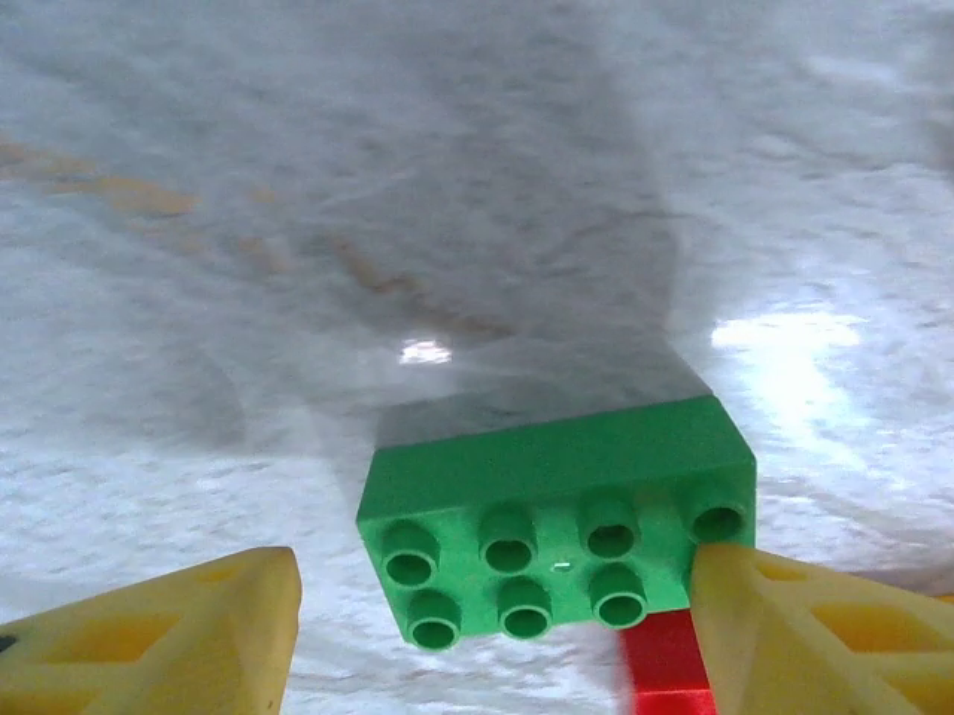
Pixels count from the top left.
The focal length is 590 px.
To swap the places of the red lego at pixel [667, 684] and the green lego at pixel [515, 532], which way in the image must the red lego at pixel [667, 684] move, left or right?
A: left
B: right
A: left
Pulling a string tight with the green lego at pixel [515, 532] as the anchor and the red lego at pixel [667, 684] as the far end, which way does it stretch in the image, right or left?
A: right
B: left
A: right
